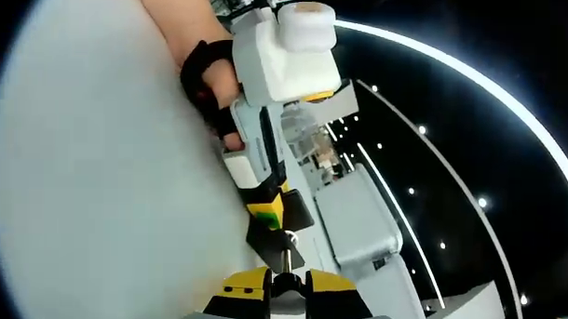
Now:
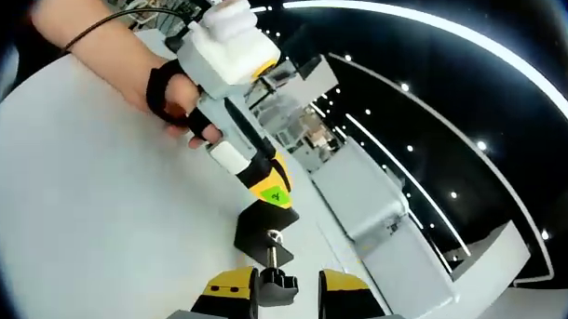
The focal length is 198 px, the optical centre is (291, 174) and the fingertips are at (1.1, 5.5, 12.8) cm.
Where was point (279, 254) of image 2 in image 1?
[293, 258]
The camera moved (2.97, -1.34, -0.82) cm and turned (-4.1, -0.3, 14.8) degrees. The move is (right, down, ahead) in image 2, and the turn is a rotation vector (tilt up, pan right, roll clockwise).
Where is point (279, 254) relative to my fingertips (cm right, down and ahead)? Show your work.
Match in image 1: (293, 258)
Lens distortion: small
With the camera's turn undone = (293, 258) rotated by (4.1, 0.3, -14.8) degrees = (313, 239)
Parallax in x = 313 - 279 = 34 px
Pixels from centre = 313 - 291 = 22 px
Depth = (focal length * move right - pixels from centre * move ahead) / parallax = (198 * 2.97 - 22 * (-0.82)) / 34 = (588.06 - (-18.04)) / 34 = 606.1 / 34 = 17.8 cm
Right of the camera: about -1.2 cm
Down from the camera: about 7.6 cm
From the fingertips = (right, down, depth) - fingertips = (-1.2, 7.6, 17.8) - (1.1, 5.5, 12.8) = (-2.3, 2.1, 5.0) cm
Would the fingertips close on that exact spot? no
